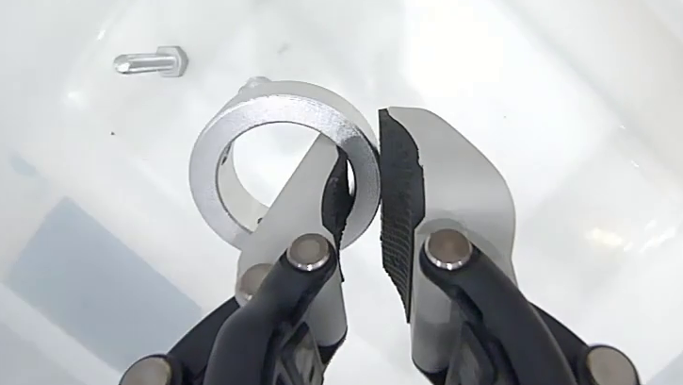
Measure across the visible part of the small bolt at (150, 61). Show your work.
Actual size ≈ 3.1 cm
Opposite edges: (113, 61), (187, 61)
Size in pixels = 187 - 113 = 74 px
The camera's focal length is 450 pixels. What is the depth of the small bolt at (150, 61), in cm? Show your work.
Distance from the camera = focal length * actual size / size in pixels = 450 * 3.1 / 74 = 18.9 cm
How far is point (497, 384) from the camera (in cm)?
7.0
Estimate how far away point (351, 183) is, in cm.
12.8
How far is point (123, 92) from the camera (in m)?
0.208
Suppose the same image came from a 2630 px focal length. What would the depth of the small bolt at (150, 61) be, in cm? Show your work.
Distance from the camera = focal length * actual size / size in pixels = 2630 * 3.1 / 74 = 110.2 cm
